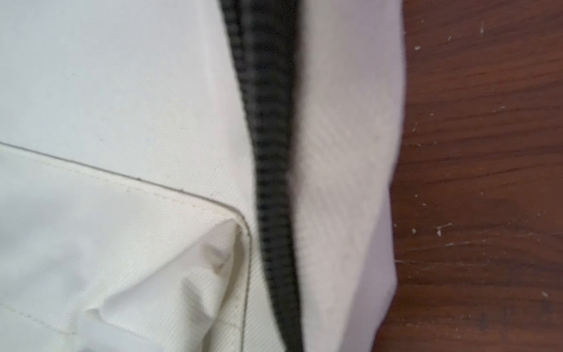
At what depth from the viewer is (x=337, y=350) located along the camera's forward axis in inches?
2.96

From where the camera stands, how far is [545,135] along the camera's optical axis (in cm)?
13.2

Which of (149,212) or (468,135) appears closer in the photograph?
(149,212)

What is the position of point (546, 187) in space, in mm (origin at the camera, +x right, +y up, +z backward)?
(123, -5, -131)

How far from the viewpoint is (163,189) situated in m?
0.113

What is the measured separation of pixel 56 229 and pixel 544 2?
9.37 inches

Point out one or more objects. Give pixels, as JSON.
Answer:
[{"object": "zipper", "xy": [270, 141]}]

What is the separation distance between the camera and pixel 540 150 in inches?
5.22

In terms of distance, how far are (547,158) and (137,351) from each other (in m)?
0.184

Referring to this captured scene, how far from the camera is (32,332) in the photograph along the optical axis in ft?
0.422

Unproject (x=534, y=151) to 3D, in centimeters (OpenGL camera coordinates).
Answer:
(12.0, 1.1, -13.3)

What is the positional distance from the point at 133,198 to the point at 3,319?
80 mm

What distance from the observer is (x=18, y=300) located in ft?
0.437

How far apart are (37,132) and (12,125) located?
1.5 centimetres

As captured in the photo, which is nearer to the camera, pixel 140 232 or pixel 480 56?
pixel 140 232

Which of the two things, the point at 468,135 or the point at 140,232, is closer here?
the point at 140,232

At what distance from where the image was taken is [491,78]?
14.2 centimetres

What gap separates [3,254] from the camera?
0.446 ft
